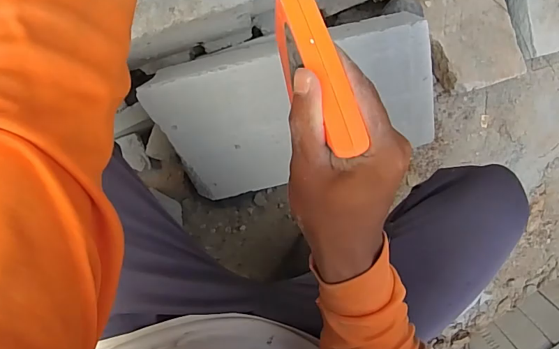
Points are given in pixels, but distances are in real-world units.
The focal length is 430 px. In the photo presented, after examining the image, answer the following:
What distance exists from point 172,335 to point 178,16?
0.361m

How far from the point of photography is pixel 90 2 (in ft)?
0.612

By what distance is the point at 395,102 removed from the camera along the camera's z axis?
2.000ft

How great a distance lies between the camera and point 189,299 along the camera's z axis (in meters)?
0.469

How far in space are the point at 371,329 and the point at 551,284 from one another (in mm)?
943

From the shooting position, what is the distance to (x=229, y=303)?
0.493m

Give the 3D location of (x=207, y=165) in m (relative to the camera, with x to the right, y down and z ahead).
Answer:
(-0.103, -0.012, 0.614)

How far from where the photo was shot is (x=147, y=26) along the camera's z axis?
43.1 centimetres

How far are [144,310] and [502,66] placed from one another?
684 millimetres

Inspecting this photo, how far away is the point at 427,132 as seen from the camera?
66.1 centimetres

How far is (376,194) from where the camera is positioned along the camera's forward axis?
261mm

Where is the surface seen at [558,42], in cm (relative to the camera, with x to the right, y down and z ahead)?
(56.3, -22.5, 68.9)

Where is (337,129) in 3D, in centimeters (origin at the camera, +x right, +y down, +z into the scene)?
(3.4, -2.6, 24.8)

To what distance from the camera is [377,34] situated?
0.557m

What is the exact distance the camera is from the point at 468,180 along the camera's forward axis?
1.651ft
